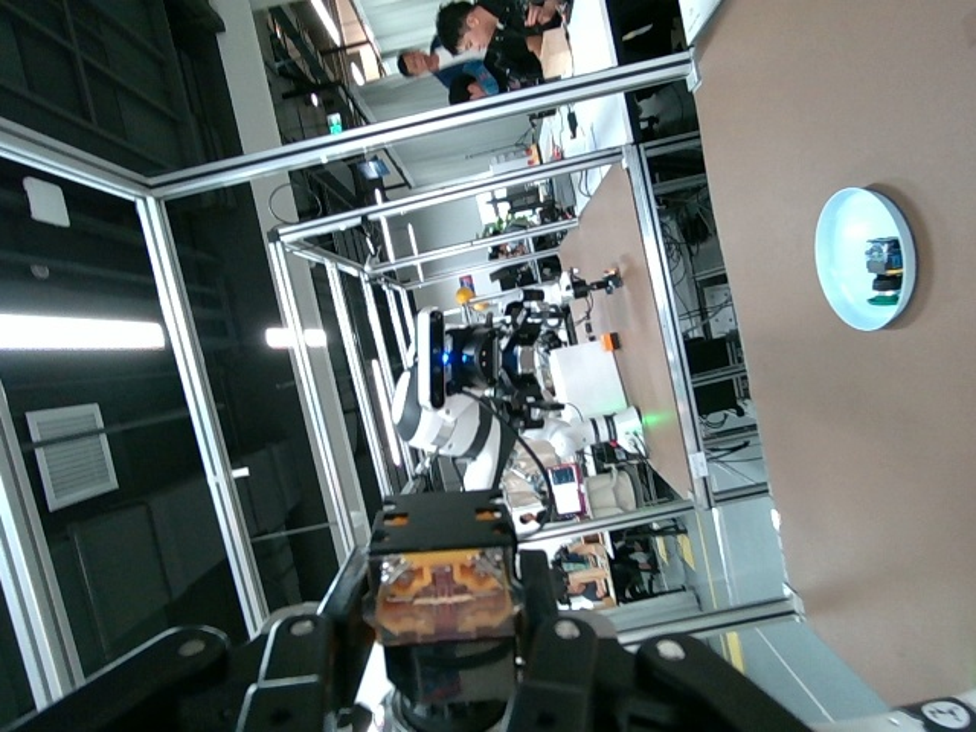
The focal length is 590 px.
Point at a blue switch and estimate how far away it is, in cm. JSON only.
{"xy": [883, 255], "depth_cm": 69.6}
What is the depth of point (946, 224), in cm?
62.2
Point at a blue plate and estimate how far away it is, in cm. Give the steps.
Position in the image: (850, 258)
Edge pixels: (855, 188), (876, 330)
Apparent size = √((876 − 855)² + (330 − 188)²) = 144 px
Physical size ≈ 18.0 cm
Depth = focal length × physical size ÷ apparent size = 590 × 18.0 ÷ 144 = 73.8 cm
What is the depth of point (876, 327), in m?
0.746
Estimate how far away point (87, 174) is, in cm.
107.4
